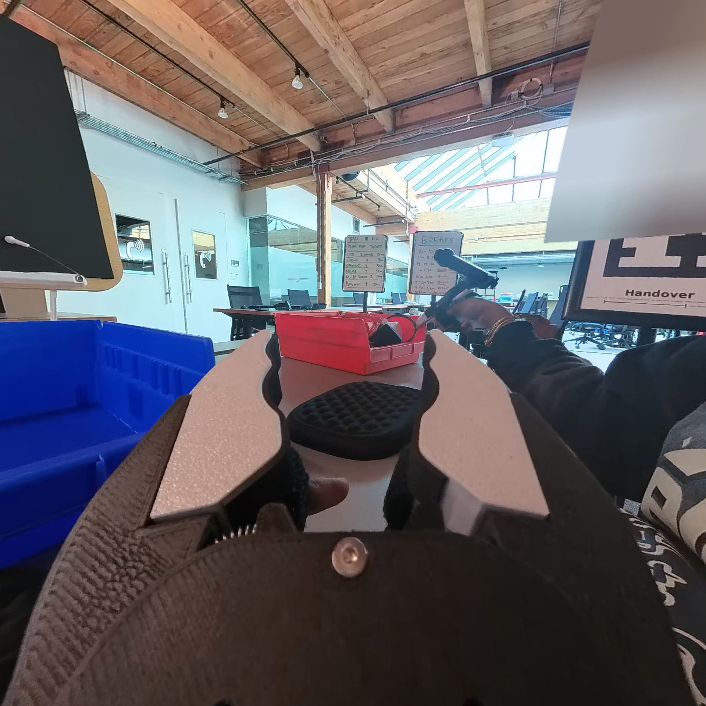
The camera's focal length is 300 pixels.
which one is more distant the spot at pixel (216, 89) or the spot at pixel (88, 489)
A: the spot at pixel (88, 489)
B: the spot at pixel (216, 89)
B

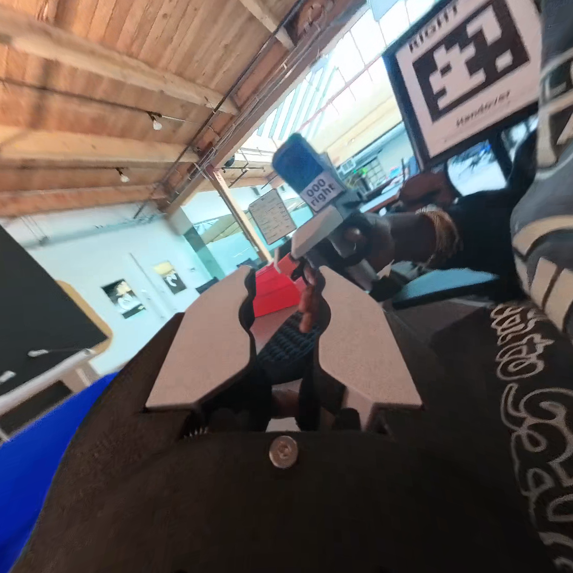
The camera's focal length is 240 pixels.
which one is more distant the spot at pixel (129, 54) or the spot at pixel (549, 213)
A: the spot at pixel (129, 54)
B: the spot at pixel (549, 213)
A

